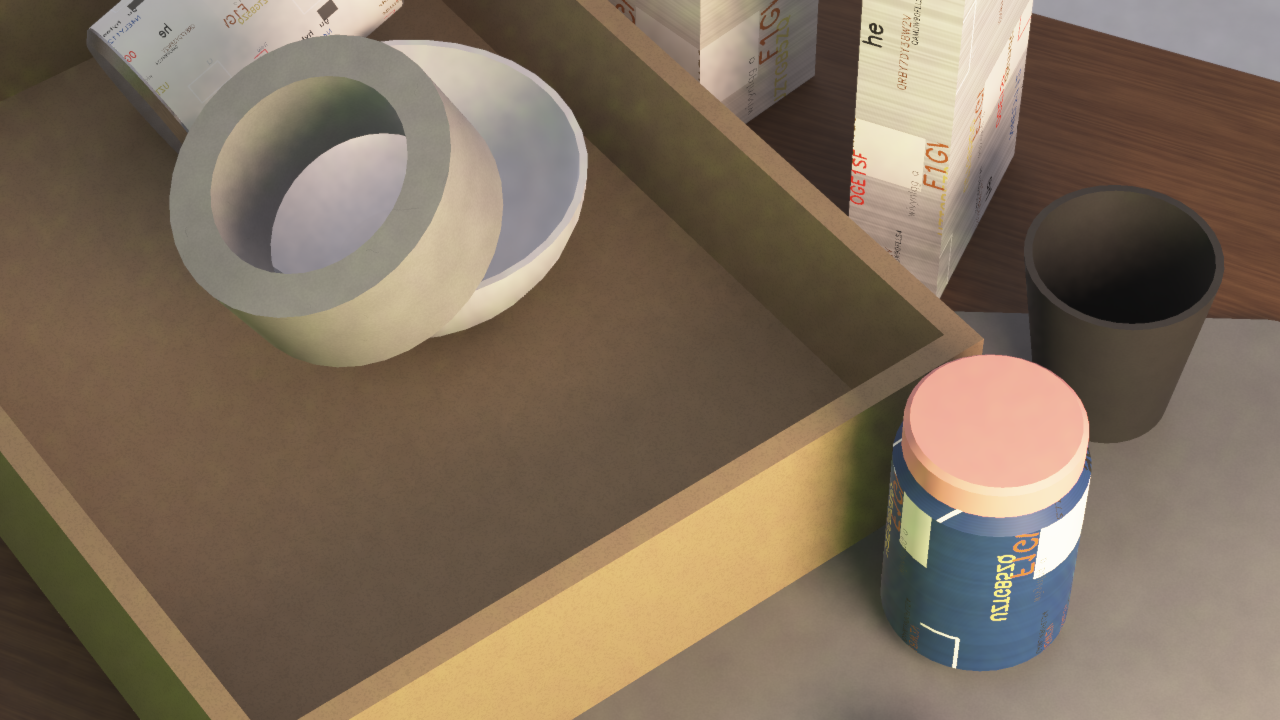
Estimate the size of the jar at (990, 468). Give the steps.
True size ≈ 11.4 cm
Endpoints: (972, 670), (1001, 355)
Size in the image = √((1001 - 972)² + (670 - 355)²) = 316 px
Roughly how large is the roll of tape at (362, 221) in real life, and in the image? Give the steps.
True size ≈ 11.8 cm
Endpoints: (216, 94), (460, 307)
Size in the image = √((460 - 216)² + (307 - 94)²) = 324 px
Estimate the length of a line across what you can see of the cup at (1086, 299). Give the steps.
True size ≈ 6.5 cm
Endpoints: (1025, 273), (1192, 346)
Size in the image = √((1192 - 1025)² + (346 - 273)²) = 182 px
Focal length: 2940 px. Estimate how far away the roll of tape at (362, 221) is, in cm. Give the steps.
Depth = focal length · true size / size in the image = 2940 · 11.8 / 324 = 107.1 cm
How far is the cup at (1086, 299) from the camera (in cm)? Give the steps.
Depth = focal length · true size / size in the image = 2940 · 6.5 / 182 = 105.0 cm
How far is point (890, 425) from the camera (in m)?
1.03
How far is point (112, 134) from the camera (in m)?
1.20
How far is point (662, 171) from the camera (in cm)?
115.6
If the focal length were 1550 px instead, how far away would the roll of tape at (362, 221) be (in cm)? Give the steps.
Depth = focal length · true size / size in the image = 1550 · 11.8 / 324 = 56.5 cm
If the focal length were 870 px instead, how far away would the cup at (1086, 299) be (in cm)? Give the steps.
Depth = focal length · true size / size in the image = 870 · 6.5 / 182 = 31.1 cm
